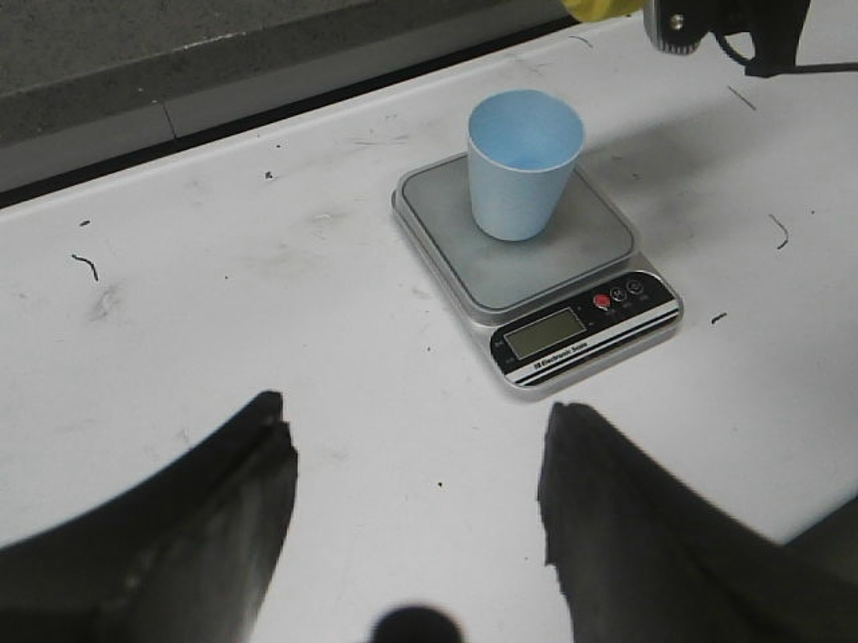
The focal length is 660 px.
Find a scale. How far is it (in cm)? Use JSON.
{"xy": [558, 304], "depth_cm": 45.6}
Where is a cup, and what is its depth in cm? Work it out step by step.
Location: (526, 134)
Opposite edges: (526, 90), (526, 239)
Size in the image = 239 - 90 = 149 px
Actual size: about 9.9 cm
Depth = focal length * actual size / size in the image = 660 * 9.9 / 149 = 43.9 cm
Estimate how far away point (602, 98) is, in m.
0.624
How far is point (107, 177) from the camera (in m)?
0.549
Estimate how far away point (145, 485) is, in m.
0.082
